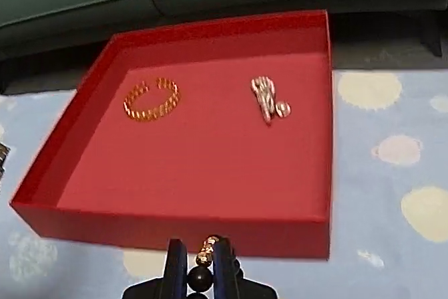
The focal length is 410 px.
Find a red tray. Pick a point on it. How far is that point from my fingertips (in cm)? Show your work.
Where the fingertips would meet: at (202, 256), depth ~ 12.9 cm
Red tray: at (207, 169), depth ~ 33.9 cm
Ahead = object depth - fingertip depth = 33.9 - 12.9 = 21.0 cm
Right of the fingertips ~ 0.6 cm
Down from the fingertips ~ -1.5 cm
Distance = sqrt(ahead**2 + right**2 + down**2) = sqrt(21.0**2 + 0.6**2 + (-1.5)**2) = 21.1 cm
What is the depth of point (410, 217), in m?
0.254
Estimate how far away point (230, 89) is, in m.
0.406
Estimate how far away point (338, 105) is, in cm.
35.0
